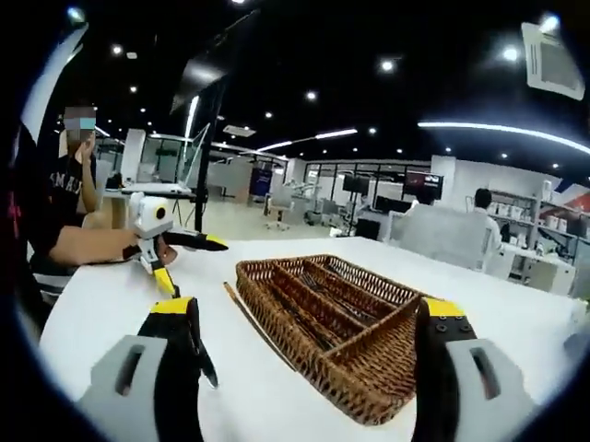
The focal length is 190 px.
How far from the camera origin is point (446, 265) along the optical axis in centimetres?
69.5

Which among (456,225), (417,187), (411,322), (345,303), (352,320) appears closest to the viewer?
(352,320)

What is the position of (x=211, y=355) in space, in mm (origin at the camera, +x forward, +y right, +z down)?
(171, -116, 175)

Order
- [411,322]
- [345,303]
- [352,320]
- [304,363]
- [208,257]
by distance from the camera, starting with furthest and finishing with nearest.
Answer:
[208,257]
[345,303]
[411,322]
[352,320]
[304,363]

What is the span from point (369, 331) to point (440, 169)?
4.865 meters

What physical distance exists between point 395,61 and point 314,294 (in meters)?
2.716

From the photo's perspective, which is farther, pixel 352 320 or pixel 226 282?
pixel 226 282

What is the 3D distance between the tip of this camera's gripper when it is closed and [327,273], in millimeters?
271

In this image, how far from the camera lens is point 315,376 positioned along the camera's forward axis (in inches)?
5.98

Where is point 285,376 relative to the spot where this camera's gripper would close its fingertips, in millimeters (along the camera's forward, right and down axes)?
(40, -35, 135)

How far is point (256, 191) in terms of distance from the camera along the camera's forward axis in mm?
5184

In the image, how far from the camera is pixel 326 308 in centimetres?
26.6

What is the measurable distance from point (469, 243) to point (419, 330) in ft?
3.103

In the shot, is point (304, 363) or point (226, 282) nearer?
point (304, 363)

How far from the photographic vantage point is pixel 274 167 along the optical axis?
17.558ft

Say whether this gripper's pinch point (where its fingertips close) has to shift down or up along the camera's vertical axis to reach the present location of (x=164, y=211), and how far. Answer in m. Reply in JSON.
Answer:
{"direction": "up", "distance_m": 0.061}

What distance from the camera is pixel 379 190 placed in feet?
16.317

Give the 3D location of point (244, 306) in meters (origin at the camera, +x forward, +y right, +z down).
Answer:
(0.298, -0.105, 0.159)

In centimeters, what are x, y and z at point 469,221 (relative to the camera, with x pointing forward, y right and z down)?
(70.7, 81.8, 3.4)

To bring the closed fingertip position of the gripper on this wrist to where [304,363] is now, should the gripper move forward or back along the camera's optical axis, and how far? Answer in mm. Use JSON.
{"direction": "forward", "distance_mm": 40}

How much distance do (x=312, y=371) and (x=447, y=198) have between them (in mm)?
4639

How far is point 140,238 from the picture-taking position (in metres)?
0.260

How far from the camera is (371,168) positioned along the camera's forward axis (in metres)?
5.153

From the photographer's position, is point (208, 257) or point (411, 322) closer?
point (411, 322)

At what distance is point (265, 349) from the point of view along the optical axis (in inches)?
8.29

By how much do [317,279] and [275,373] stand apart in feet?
0.823

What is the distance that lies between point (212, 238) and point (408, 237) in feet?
3.264
